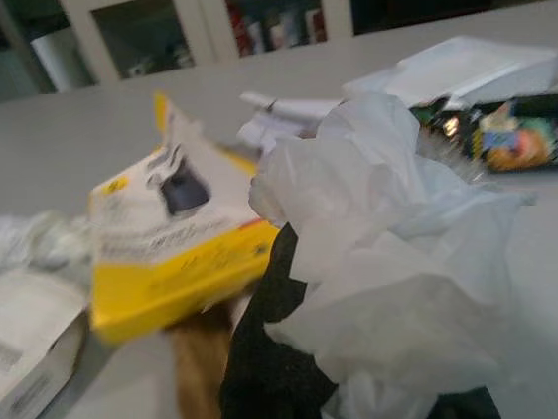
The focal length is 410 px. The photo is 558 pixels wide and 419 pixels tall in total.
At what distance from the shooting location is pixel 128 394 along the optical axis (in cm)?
18.2

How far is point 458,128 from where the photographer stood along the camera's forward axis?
0.798ft

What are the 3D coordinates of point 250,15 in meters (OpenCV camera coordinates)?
(-0.073, -0.496, 1.019)

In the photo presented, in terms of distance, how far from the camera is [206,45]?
40.72 inches

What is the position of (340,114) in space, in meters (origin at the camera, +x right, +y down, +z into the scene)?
(0.012, -0.019, 0.079)

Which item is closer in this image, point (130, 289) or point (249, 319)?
point (249, 319)

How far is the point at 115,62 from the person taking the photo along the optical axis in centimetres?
111.7

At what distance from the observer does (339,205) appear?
65mm

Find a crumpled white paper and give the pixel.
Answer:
(392, 255)

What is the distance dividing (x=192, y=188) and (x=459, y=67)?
24.5 centimetres

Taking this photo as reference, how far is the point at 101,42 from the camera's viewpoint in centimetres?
107.1

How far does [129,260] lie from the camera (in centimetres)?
20.5

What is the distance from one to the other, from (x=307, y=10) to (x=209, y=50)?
0.270 meters

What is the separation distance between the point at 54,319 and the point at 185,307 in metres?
0.070

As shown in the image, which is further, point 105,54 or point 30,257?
point 105,54

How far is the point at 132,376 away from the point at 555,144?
0.826 ft

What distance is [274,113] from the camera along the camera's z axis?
1.074 feet

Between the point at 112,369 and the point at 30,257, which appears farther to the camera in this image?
the point at 30,257
